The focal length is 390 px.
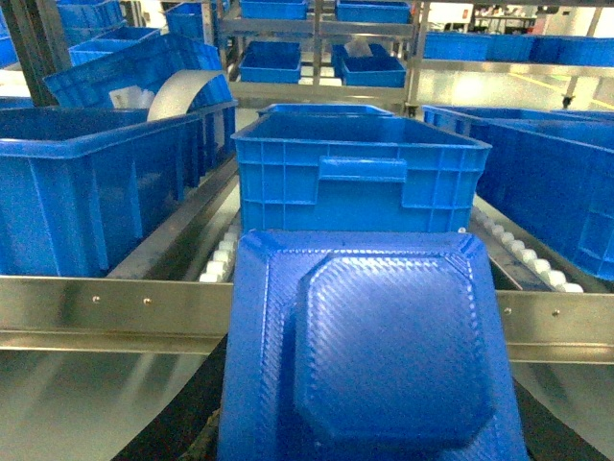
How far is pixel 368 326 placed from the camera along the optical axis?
0.062 meters

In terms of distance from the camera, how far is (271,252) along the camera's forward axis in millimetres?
68

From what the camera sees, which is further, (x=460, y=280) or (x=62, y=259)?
(x=62, y=259)

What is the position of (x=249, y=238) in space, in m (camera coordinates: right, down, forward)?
(-0.012, 0.000, 0.070)

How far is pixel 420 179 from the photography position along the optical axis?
0.484 metres

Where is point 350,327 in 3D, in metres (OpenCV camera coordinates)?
(0.005, 0.014, 0.062)

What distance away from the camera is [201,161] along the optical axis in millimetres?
882

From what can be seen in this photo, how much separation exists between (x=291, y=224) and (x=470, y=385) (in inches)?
17.68

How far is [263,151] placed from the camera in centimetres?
46.0

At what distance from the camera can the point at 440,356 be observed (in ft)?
0.201

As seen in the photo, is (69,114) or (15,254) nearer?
(15,254)

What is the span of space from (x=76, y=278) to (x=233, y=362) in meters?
0.432

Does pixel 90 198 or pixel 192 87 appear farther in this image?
pixel 192 87

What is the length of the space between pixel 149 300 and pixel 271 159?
0.703 ft

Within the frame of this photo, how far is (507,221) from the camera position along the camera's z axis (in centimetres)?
83.1

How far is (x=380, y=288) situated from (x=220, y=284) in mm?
384

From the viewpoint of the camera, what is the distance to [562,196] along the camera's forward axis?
57.4 centimetres

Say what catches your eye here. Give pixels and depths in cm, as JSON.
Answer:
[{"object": "curved white sheet", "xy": [183, 91], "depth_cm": 77.9}]
